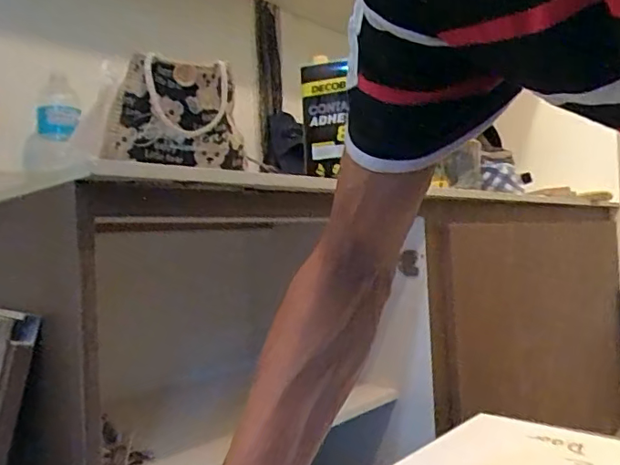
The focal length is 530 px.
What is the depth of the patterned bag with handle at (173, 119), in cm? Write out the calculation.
Opposite edges: (100, 154), (245, 154)
True span ~ 20.0 cm
Span in the image = 245 - 100 = 145 px
Depth = focal length * true span / span in the image = 530 * 20.0 / 145 = 73.1 cm
